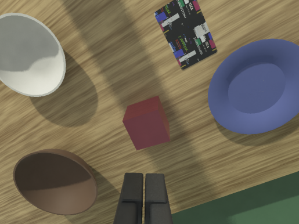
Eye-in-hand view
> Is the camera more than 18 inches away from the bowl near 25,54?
no
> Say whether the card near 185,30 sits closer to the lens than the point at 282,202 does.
yes
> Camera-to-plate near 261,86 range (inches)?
12.4 inches
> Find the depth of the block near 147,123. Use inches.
11.6 inches
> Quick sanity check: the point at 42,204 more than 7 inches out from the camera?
yes
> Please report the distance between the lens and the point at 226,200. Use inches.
21.3 inches
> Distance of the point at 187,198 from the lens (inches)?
16.6 inches
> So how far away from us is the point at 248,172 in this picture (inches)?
15.2 inches
